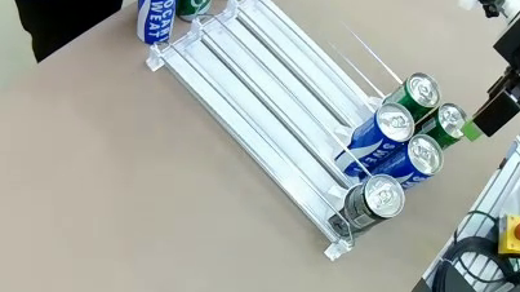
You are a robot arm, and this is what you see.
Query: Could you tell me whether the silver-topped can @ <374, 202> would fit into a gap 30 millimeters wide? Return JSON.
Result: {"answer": false}
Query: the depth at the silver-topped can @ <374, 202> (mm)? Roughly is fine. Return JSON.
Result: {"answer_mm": 521}
